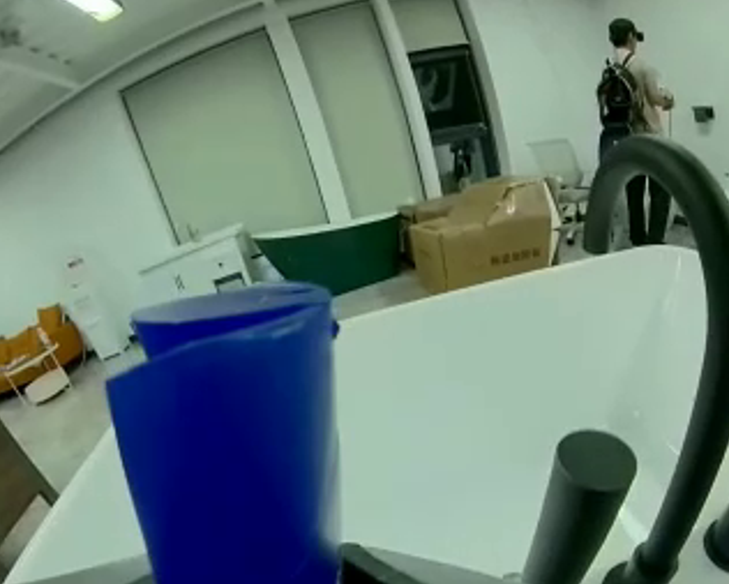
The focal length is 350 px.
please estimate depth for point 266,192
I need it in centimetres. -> 334 centimeters.
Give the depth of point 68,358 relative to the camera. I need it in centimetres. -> 286 centimeters.
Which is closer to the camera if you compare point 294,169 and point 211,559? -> Point 211,559.
